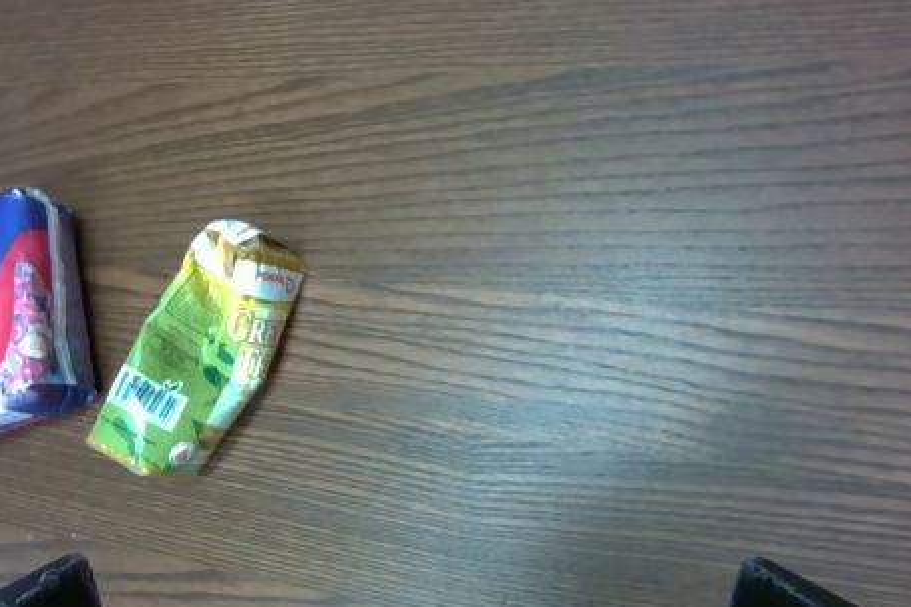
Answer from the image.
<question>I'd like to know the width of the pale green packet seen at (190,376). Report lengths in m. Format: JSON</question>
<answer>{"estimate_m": 0.065}</answer>
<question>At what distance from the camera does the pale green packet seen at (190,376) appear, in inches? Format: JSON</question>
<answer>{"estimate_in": 12.9}</answer>
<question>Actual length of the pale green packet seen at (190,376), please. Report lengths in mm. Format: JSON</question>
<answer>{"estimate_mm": 129}</answer>
